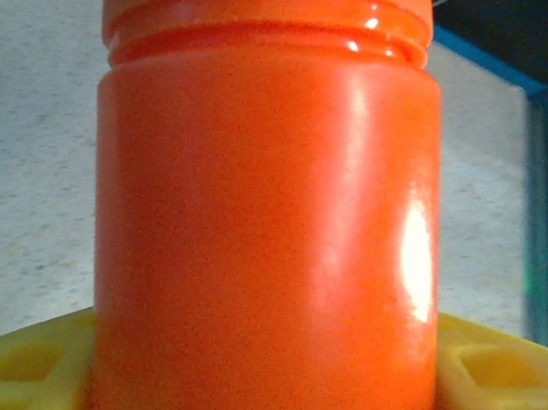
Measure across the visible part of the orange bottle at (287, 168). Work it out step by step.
Physical size: about 4.9 cm
Edge pixels: (96, 166), (438, 171)
Size in pixels = sqrt((438 - 96)^2 + (171 - 166)^2) = 342 px
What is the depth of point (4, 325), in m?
0.243
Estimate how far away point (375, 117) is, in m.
0.054
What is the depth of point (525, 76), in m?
0.602
